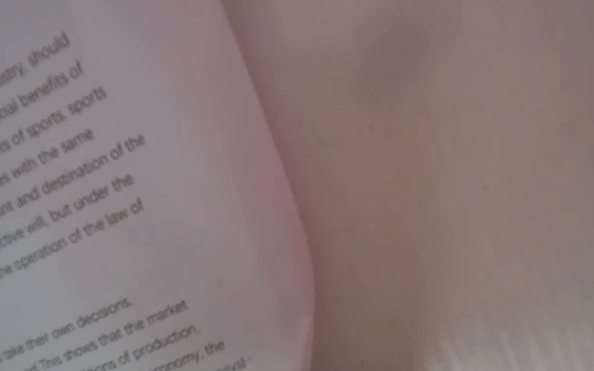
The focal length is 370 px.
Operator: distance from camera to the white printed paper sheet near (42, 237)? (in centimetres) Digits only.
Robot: 8.8
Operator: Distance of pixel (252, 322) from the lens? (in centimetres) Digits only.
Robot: 8.7
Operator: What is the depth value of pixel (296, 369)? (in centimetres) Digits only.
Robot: 8.7
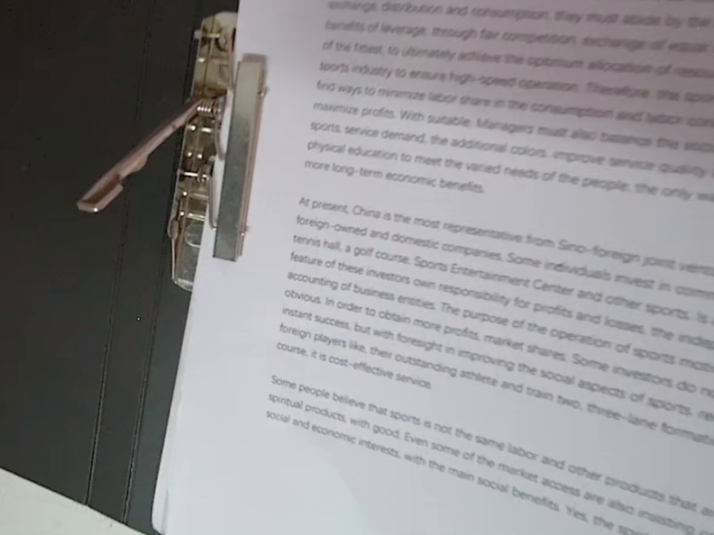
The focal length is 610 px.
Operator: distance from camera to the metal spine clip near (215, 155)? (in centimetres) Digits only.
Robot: 22.6
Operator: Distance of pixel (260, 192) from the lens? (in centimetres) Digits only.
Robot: 22.6
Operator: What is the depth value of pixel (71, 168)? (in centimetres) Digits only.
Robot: 23.6
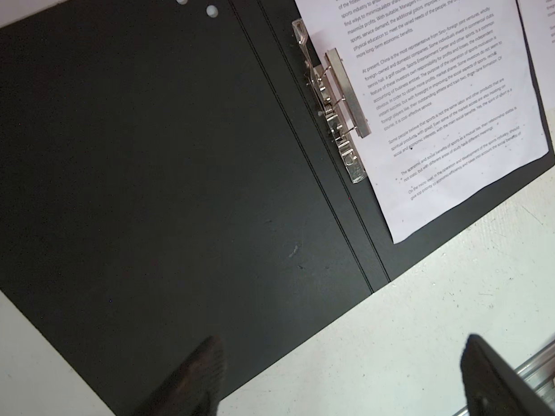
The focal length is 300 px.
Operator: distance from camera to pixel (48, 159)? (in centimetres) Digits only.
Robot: 24.5
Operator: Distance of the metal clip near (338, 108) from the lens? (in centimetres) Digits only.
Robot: 24.8
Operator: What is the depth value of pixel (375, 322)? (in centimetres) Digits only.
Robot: 30.4
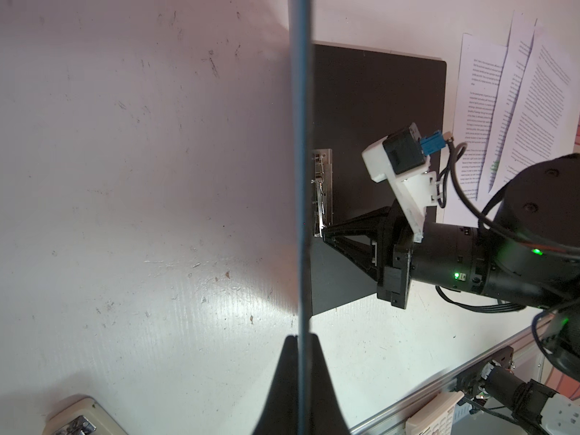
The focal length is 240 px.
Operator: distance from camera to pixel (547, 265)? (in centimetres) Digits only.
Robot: 17.7
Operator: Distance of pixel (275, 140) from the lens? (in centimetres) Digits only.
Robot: 26.6
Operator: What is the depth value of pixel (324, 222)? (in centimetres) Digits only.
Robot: 30.5
